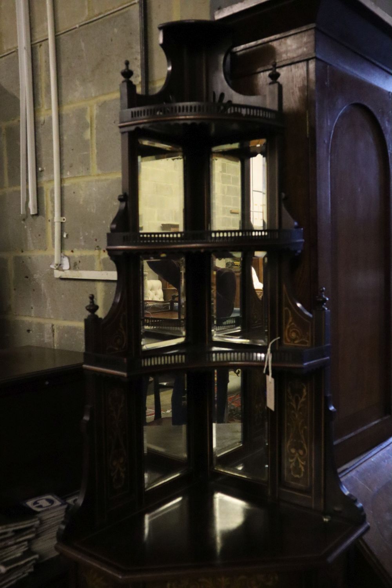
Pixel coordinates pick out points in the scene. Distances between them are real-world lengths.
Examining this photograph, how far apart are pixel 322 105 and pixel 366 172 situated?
1.18 ft

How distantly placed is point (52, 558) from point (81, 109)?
66.7 inches

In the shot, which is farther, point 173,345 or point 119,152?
point 119,152

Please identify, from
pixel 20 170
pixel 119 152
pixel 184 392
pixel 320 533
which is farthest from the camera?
pixel 20 170

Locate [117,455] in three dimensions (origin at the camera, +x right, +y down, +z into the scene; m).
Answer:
(-0.22, 0.46, 1.69)

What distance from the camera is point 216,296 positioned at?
186 centimetres

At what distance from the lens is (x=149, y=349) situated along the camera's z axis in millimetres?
1740

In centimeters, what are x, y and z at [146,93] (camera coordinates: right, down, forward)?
(-18, -72, 212)

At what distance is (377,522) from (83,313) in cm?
137

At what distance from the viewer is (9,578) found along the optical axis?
184cm

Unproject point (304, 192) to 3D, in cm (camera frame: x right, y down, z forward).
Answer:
(31, -29, 170)

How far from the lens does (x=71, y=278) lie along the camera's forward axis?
8.09ft

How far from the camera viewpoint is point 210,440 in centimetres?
191

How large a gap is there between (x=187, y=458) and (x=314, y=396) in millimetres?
515

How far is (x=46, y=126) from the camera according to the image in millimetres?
2549

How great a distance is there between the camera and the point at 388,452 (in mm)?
2014

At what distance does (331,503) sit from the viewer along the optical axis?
162 cm

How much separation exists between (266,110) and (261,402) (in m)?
0.87

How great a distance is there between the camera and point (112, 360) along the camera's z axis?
61.9 inches

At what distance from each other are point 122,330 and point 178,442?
463 millimetres

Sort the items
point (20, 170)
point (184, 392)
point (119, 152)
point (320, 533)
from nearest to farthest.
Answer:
1. point (320, 533)
2. point (184, 392)
3. point (119, 152)
4. point (20, 170)

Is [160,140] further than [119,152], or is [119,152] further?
[119,152]
